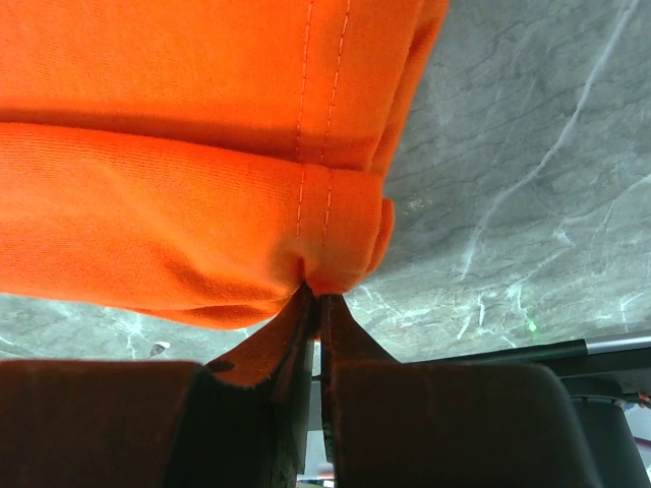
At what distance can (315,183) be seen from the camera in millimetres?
92

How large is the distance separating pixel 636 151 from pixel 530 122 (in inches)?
1.16

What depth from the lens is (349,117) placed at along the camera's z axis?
0.269 ft

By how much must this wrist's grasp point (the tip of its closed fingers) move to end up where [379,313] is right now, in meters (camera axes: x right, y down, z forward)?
(0.025, 0.011, 0.018)

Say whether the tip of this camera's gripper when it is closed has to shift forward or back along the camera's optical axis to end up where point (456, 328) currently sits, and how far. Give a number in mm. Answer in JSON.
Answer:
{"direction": "forward", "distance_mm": 29}

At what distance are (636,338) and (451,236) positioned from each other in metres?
0.129

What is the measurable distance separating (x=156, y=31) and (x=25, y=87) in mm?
32

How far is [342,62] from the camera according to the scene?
0.073 m

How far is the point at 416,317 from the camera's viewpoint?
0.169m

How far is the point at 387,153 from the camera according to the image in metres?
0.092

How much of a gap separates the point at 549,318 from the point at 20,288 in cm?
19.6

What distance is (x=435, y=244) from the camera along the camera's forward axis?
0.413 feet

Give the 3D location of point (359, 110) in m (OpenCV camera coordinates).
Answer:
(0.005, -0.027, 0.081)

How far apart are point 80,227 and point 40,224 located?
1.1 centimetres

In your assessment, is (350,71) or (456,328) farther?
(456,328)

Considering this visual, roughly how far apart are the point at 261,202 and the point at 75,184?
4.4 cm

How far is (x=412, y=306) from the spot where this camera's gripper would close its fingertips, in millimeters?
40

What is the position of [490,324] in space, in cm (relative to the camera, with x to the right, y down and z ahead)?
(6.8, 3.6, 17.3)

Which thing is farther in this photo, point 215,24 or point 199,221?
point 199,221

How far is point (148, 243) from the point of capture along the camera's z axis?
111 mm

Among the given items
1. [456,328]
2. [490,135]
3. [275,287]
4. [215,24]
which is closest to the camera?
[215,24]

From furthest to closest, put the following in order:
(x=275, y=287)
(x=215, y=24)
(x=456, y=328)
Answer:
(x=456, y=328)
(x=275, y=287)
(x=215, y=24)

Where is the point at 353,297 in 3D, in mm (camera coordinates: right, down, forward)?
(8, 21, 155)

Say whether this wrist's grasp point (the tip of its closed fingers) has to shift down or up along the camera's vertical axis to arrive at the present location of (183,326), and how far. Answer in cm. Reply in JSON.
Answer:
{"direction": "down", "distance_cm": 2.0}

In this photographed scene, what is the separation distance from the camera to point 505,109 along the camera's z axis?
85 millimetres

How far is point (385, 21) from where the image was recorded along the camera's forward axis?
6.7 cm

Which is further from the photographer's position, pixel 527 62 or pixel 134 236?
pixel 134 236
